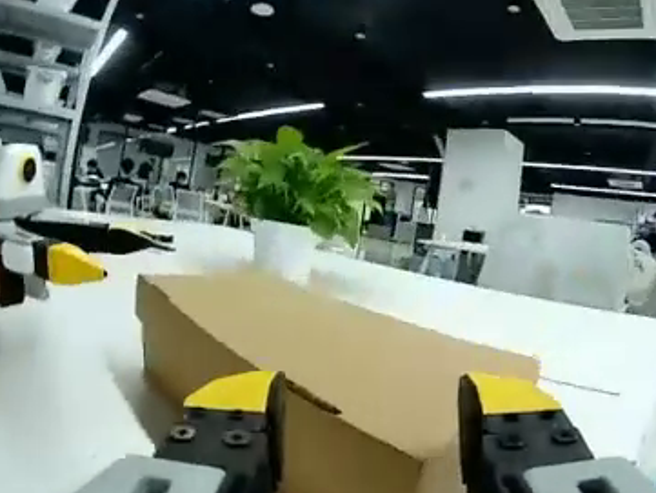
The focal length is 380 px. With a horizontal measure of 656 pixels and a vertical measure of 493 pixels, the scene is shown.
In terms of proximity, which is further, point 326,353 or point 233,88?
point 233,88

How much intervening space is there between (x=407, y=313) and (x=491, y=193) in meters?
5.045

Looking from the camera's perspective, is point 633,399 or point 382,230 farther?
point 382,230

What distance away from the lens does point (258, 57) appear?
398.4 centimetres

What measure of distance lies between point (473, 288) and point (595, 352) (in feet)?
1.865

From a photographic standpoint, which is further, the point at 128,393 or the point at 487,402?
the point at 128,393

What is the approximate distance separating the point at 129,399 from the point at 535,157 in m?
5.820

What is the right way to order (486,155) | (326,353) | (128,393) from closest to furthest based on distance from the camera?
(326,353) → (128,393) → (486,155)

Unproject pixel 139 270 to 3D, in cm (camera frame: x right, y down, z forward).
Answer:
(-37.4, 5.5, 69.3)

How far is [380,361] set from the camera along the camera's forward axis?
0.707ft

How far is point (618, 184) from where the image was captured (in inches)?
163.48

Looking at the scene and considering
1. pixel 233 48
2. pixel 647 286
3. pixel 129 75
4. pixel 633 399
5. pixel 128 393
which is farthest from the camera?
pixel 129 75

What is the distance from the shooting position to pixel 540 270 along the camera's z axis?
1022 millimetres

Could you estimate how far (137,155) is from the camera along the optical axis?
5.205 m

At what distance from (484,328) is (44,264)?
0.652 meters

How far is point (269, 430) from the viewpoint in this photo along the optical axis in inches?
3.59

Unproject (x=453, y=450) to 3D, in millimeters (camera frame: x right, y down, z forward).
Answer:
(49, 85, 136)

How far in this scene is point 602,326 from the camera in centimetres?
65.9

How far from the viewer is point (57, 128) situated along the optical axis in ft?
6.368

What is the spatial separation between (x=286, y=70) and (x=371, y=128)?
5.258 feet

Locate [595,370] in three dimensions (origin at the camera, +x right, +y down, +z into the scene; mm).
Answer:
(367, 187, 423)

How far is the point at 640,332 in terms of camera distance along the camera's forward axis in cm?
60.5

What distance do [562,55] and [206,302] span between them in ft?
11.454
